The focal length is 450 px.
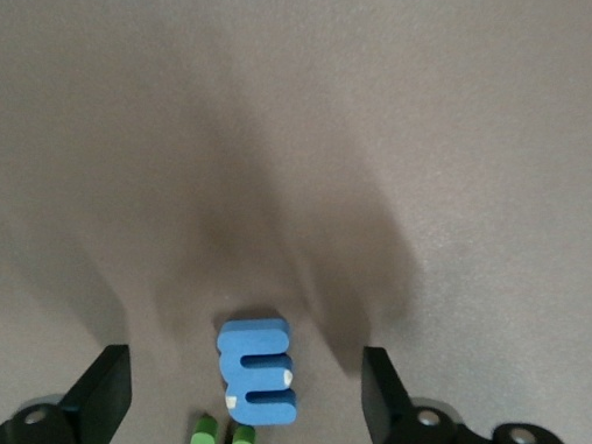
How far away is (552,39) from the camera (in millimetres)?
129

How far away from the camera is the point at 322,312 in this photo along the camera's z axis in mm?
154

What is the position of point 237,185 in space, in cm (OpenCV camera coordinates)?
(-1.9, -1.2, 14.3)

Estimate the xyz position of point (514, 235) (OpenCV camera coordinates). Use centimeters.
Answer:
(6.8, 0.4, 14.5)

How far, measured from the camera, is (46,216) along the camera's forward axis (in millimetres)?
148

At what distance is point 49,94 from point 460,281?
14.5 cm

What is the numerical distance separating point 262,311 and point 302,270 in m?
0.020

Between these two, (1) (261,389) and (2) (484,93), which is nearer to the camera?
(2) (484,93)

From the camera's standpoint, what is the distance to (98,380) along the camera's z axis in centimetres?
12.7

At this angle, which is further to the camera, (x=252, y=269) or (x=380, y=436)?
(x=252, y=269)

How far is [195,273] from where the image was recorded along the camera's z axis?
15.2 cm

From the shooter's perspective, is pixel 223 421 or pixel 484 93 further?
pixel 223 421

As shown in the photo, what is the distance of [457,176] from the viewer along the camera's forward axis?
140 millimetres

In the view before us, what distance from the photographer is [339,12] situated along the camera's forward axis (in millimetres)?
129

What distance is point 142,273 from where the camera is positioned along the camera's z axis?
0.152m

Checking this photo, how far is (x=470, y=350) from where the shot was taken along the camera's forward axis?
156 mm

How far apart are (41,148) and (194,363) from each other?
8.9 centimetres

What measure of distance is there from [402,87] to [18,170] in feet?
0.414

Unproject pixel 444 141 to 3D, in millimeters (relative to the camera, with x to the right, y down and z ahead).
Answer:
(45, -24, 138)

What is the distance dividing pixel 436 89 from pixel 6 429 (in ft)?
0.472

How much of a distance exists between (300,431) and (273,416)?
0.054 feet
